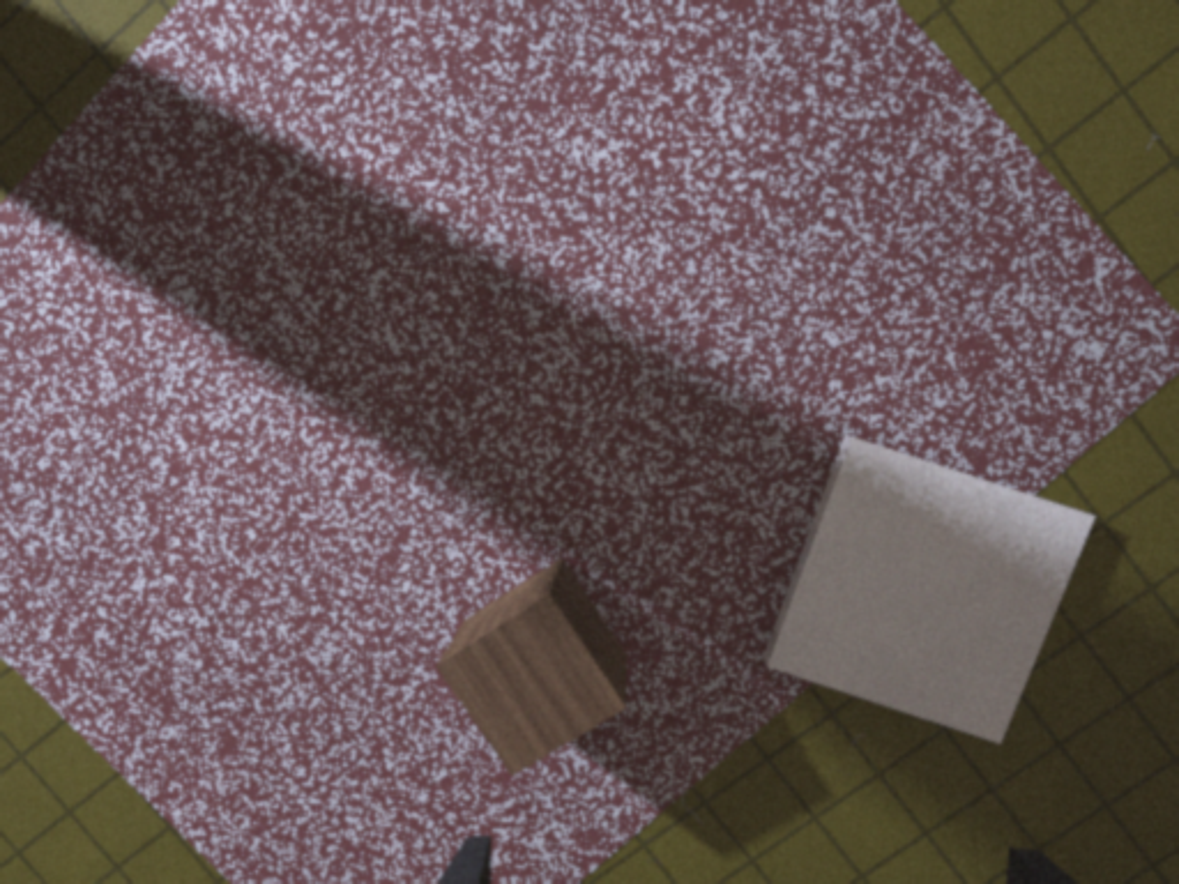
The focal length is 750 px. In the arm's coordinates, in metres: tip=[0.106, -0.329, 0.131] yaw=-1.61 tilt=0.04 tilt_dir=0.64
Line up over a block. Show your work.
Block: pixel (537, 668)
Going straight down, the gripper lands at: (688, 609)
Error right in the image ≈ -0.040 m
Error up in the image ≈ -0.005 m
Image right, in the arm's axes = (cos(yaw), sin(yaw)) = (cos(-1.61), sin(-1.61)) = (-0.039, -0.999)
Image up, in the arm's axes = (-sin(yaw), cos(yaw)) = (0.999, -0.039)
Move = error right × image right + error up × image up = -0.040 × (-0.039, -0.999) + (-0.005) × (0.999, -0.039) = (-0.003, 0.040) m
New position = tip + move = (0.106, -0.329) + (-0.003, 0.040) = (0.103, -0.289) m
Length of the move = √((-0.003)² + 0.040²) = 0.040 m
Already lined up (within 0.02 m)? 0.040 ≥ 0.02, so no
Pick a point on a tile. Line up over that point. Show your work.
Tile: pixel (926, 588)
Going straight down, the gripper lands at: (688, 609)
Error right in the image ≈ 0.066 m
Error up in the image ≈ 0.010 m
Image right, in the arm's axes = (cos(yaw), sin(yaw)) = (cos(-1.61), sin(-1.61)) = (-0.039, -0.999)
Image up, in the arm's axes = (-sin(yaw), cos(yaw)) = (0.999, -0.039)
Move = error right × image right + error up × image up = 0.066 × (-0.039, -0.999) + 0.010 × (0.999, -0.039) = (0.007, -0.066) m
New position = tip + move = (0.106, -0.329) + (0.007, -0.066) = (0.113, -0.395) m
Length of the move = √(0.007² + (-0.066)²) = 0.066 m
Already lined up (within 0.02 m)? 0.066 ≥ 0.02, so no
